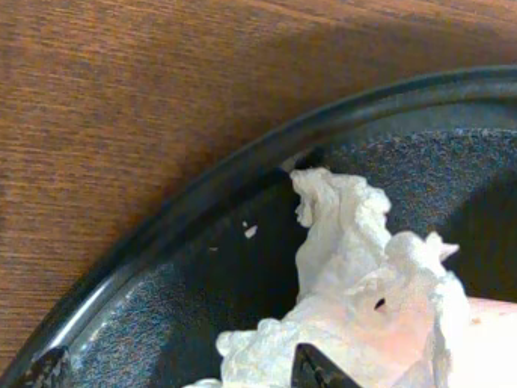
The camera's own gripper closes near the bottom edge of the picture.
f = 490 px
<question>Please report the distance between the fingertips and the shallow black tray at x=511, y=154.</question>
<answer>141 millimeters</answer>
